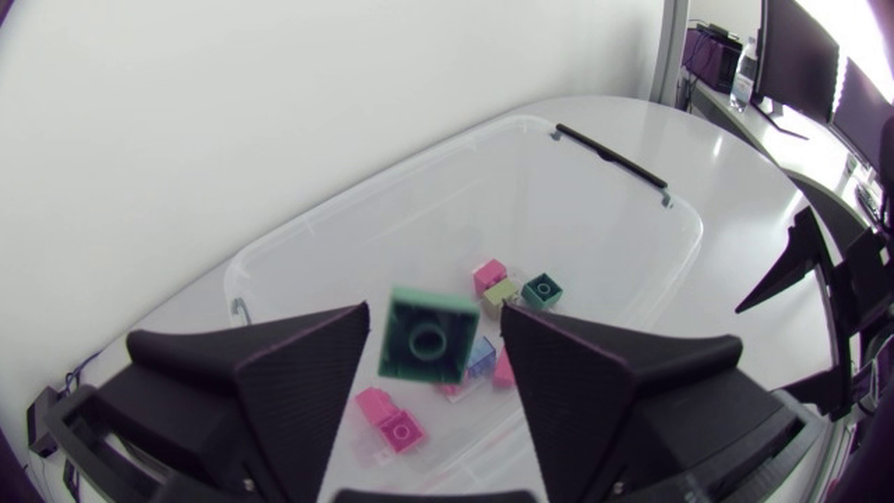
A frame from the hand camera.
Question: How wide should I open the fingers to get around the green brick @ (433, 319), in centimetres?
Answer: 2.9 centimetres

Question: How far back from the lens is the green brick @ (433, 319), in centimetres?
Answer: 10.0 centimetres

